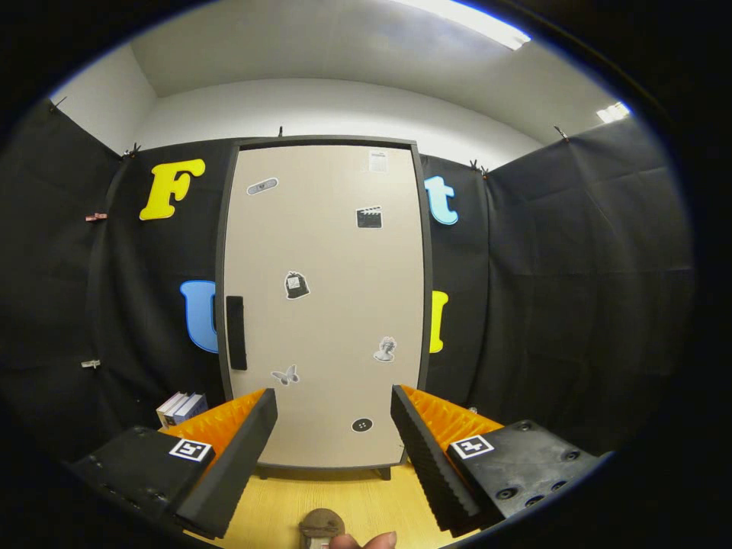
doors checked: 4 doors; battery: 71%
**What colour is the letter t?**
The letter t is light blue.

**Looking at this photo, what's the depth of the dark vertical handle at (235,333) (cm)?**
About 38.8 centimeters.

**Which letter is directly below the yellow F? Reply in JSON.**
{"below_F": "U"}

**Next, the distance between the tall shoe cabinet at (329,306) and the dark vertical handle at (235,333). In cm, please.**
About 17.8 centimeters.

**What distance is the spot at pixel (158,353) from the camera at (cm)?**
About 65.4 centimeters.

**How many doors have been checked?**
4 doors have been checked.

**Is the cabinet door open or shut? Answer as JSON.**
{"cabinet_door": "shut"}

